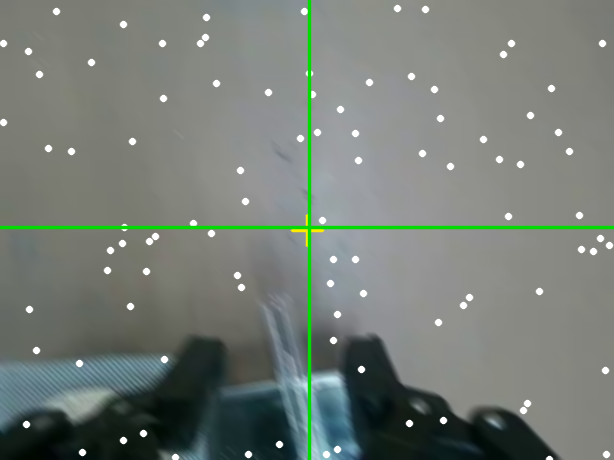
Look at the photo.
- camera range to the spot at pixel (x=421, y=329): 24.5 centimeters
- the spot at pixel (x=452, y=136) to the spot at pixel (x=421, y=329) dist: 13.4 centimeters
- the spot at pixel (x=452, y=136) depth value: 25.7 centimeters
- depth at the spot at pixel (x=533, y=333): 24.8 centimeters
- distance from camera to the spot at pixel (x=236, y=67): 25.4 centimeters
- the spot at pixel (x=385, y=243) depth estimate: 24.9 centimeters
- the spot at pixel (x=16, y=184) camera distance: 24.1 centimeters
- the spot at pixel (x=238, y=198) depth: 24.7 centimeters
